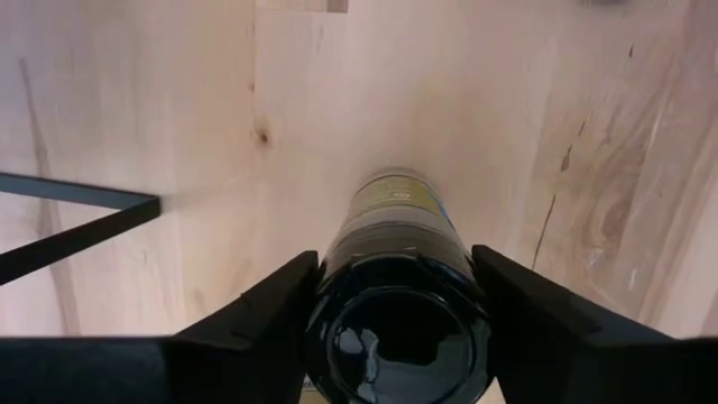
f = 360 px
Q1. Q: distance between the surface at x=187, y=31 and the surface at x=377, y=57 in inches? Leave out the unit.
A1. 3.7

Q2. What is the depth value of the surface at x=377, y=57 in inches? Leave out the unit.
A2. 6.4

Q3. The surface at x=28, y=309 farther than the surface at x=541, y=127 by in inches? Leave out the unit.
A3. 3.3

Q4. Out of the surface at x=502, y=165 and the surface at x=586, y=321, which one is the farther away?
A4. surface at x=502, y=165

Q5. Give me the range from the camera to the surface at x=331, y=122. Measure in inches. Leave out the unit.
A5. 6.8

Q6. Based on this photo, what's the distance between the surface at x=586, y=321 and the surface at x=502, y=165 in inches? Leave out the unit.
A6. 4.3

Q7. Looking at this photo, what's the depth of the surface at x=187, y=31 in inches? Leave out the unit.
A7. 6.9

